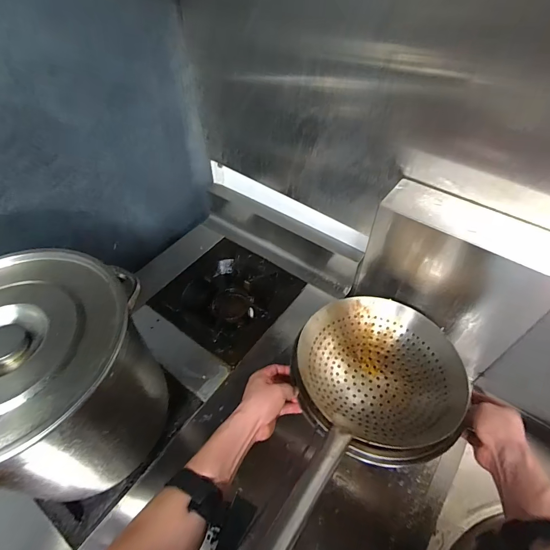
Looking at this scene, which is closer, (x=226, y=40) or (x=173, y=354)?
(x=226, y=40)

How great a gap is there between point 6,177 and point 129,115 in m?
0.309

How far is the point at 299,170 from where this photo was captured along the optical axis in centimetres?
80.0

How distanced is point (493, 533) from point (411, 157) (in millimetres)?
634

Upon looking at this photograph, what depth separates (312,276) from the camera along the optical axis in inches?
35.76

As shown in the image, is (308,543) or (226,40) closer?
(308,543)

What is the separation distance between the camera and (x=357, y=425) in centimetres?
54.0

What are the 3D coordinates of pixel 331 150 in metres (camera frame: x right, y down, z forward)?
(0.118, -0.262, 0.715)

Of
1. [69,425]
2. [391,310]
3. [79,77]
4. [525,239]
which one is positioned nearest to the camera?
[69,425]

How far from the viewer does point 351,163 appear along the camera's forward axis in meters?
0.704

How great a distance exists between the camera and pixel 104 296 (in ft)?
1.516

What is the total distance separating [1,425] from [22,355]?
3.67 inches

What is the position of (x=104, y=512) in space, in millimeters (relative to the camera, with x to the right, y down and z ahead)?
(-292, 407, 582)

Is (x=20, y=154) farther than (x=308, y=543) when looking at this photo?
Yes

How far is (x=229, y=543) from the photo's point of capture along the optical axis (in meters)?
0.400

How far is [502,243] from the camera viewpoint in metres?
0.537

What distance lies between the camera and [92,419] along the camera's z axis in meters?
0.439

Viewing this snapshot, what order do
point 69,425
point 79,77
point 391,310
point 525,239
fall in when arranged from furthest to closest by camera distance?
1. point 79,77
2. point 391,310
3. point 525,239
4. point 69,425

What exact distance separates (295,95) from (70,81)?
47.9 cm

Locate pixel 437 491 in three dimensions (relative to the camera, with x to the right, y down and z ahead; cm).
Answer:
(29.3, 39.0, 61.1)

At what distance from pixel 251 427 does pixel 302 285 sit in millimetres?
473

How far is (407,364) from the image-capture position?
63.2 centimetres

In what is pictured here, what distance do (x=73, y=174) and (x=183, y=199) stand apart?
297 millimetres
